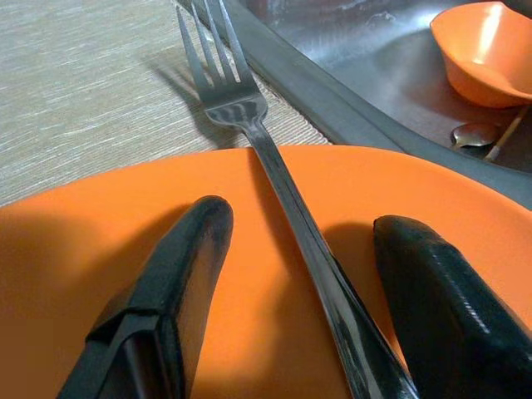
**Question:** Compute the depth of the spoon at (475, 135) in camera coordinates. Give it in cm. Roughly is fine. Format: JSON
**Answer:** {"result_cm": 37}

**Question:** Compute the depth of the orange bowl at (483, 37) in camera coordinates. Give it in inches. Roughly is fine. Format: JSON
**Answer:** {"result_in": 17}

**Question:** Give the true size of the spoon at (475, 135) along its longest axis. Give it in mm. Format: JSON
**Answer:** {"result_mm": 49}

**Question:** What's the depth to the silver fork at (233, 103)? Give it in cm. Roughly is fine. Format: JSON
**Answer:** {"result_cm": 16}

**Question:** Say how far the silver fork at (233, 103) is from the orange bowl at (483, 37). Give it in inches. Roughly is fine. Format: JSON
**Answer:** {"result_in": 18}

